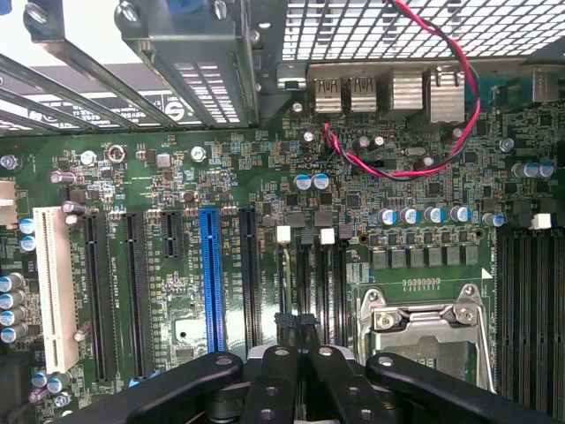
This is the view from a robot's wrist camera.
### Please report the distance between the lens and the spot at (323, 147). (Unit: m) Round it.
The spot at (323, 147) sits about 0.19 metres away.

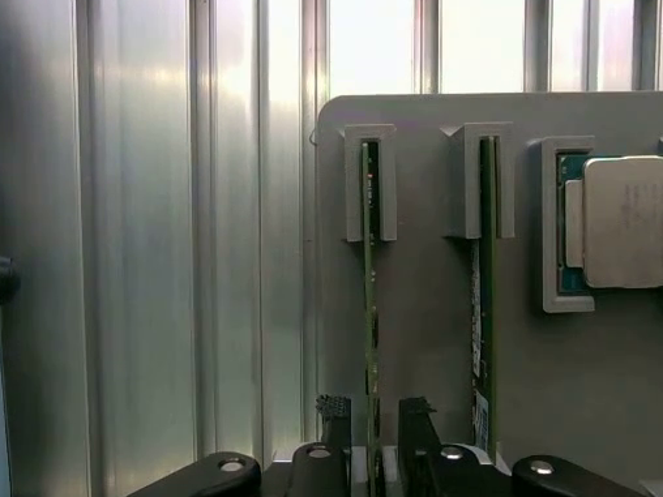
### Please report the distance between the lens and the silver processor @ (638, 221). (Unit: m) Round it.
The silver processor @ (638, 221) sits about 0.16 metres away.

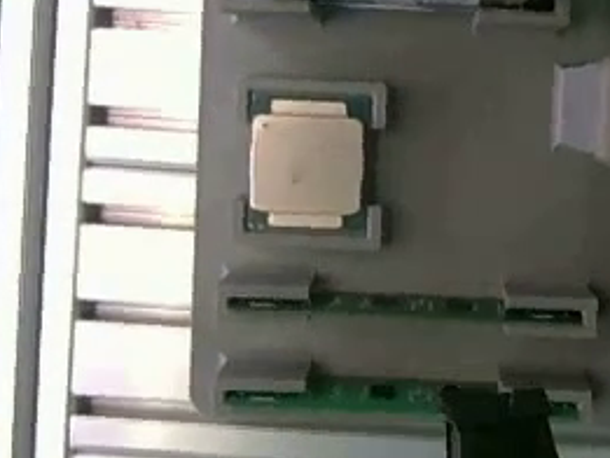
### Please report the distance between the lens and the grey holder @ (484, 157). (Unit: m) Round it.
The grey holder @ (484, 157) sits about 0.36 metres away.

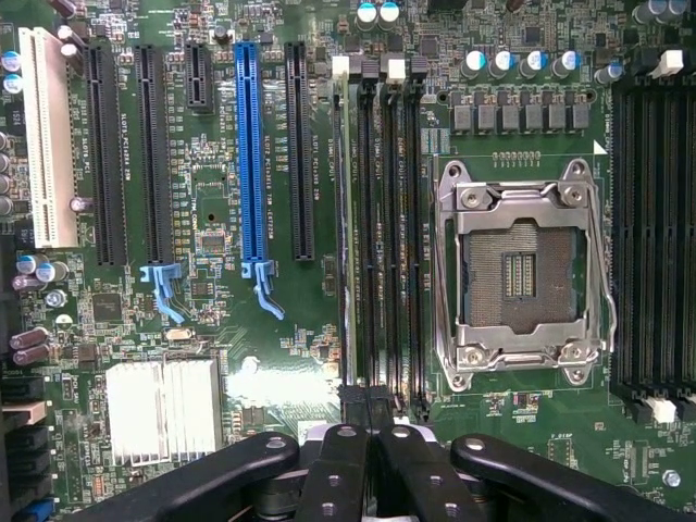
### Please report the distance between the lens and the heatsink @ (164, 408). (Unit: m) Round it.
The heatsink @ (164, 408) sits about 0.18 metres away.

